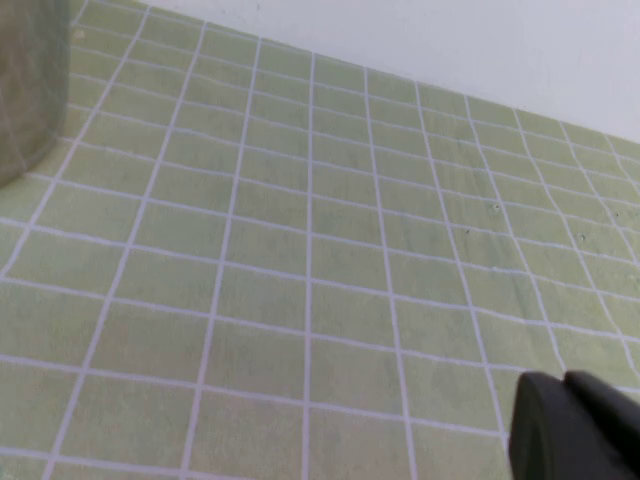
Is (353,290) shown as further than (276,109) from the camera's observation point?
No

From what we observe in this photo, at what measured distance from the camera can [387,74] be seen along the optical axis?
1.886ft

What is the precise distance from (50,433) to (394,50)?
0.449 m

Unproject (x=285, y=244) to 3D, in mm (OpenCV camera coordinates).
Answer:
(-19, -5, 363)

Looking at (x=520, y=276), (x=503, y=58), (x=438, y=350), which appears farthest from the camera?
(x=503, y=58)

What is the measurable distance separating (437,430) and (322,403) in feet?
0.192

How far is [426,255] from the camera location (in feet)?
1.291

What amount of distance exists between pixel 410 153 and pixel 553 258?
0.442ft

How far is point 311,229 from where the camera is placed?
1.246 ft

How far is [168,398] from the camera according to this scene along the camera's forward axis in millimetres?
268

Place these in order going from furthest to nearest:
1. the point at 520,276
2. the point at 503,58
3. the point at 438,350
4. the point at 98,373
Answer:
the point at 503,58
the point at 520,276
the point at 438,350
the point at 98,373

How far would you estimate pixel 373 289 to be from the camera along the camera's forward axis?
35.6cm

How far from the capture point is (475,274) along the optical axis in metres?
0.394

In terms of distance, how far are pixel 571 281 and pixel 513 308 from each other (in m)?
0.066

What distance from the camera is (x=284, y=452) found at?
0.870 ft

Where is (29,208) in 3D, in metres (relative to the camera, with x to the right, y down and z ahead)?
(-0.153, -0.024, 0.325)

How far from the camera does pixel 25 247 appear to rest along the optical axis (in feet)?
1.003

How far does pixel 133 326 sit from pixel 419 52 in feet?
1.303

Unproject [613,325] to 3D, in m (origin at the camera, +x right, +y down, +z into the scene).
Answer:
(0.191, 0.047, 0.396)

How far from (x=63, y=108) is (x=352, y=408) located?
9.77 inches

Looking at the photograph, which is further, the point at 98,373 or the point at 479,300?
the point at 479,300

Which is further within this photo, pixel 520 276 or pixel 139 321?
pixel 520 276

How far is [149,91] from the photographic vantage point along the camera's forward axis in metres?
0.441
